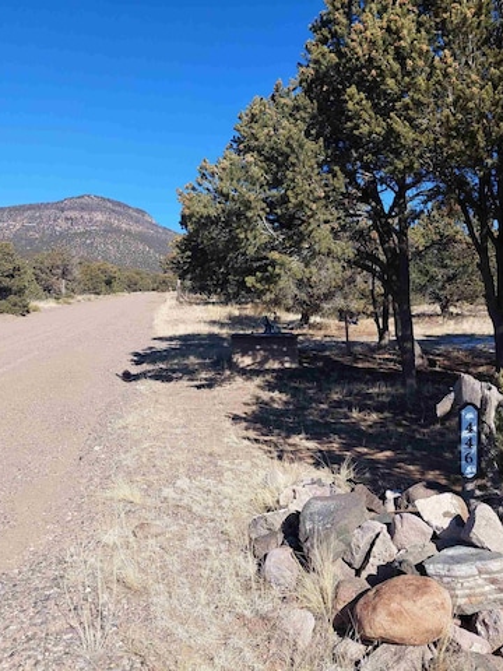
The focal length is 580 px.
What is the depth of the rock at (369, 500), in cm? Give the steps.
Opposite edges: (355, 485), (383, 513)
True span ≈ 34.9 cm
Apparent span = √((383 − 355)² + (513 − 485)²) = 40 px
Depth = focal length × true span ÷ apparent span = 580 × 34.9 ÷ 40 = 506.1 cm
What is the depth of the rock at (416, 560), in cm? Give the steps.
Opposite edges: (395, 567), (438, 551)
True span ≈ 31.4 cm
Apparent span = √((438 − 395)² + (567 − 551)²) = 46 px
Depth = focal length × true span ÷ apparent span = 580 × 31.4 ÷ 46 = 395.9 cm
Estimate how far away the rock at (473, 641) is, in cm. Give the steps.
Opposite edges: (449, 632), (492, 652)
True span ≈ 27.0 cm
Apparent span = √((492 − 449)² + (652 − 632)²) = 47 px
Depth = focal length × true span ÷ apparent span = 580 × 27.0 ÷ 47 = 333.2 cm
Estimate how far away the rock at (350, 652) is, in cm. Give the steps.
Opposite edges: (332, 651), (368, 651)
True span ≈ 20.9 cm
Apparent span = 368 − 332 = 36 px
Depth = focal length × true span ÷ apparent span = 580 × 20.9 ÷ 36 = 336.7 cm
